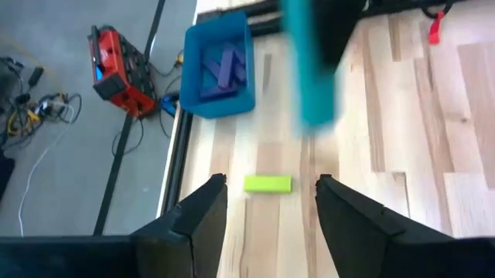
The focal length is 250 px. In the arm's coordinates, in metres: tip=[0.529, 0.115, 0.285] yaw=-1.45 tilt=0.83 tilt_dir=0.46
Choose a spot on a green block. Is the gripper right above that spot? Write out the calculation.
Green block: pixel (258, 184)
Going straight down, the gripper lands at: (326, 232)
Offset right in the picture ~ -0.093 m
Offset up in the picture ~ 0.074 m
Picture right, in the arm's axes = (cos(yaw), sin(yaw)) = (cos(-1.45), sin(-1.45)) = (0.121, -0.993)
Picture up, in the arm's axes = (-sin(yaw), cos(yaw)) = (0.993, 0.121)
Move = offset right * picture right + offset up * picture up = -0.093 * (0.121, -0.993) + 0.074 * (0.993, 0.121) = (0.062, 0.101) m
New position = tip + move = (0.529, 0.115) + (0.062, 0.101) = (0.591, 0.216) m
Distance to move = sqrt(0.062**2 + 0.101**2) = 0.119 m
Lined up (within 0.02 m)? 0.119 >= 0.02, so no
